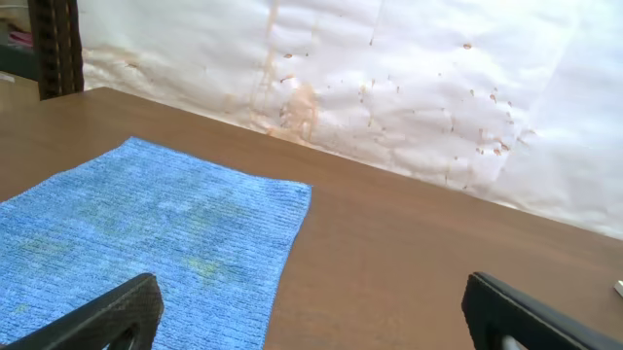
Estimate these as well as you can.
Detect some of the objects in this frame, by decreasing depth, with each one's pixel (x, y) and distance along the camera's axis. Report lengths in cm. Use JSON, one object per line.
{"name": "white plastic sheet", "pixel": [503, 102], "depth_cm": 53.4}
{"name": "blue towel", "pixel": [217, 241], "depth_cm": 34.5}

